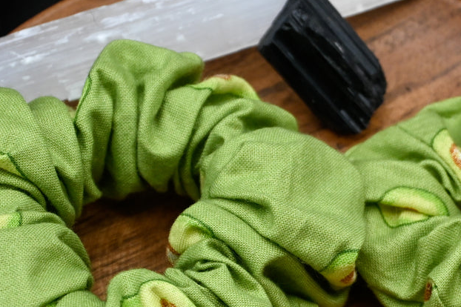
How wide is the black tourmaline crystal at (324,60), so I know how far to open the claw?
It's about 2.1 cm across.
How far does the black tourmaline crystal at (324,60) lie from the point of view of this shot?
Close to 44.9 cm.
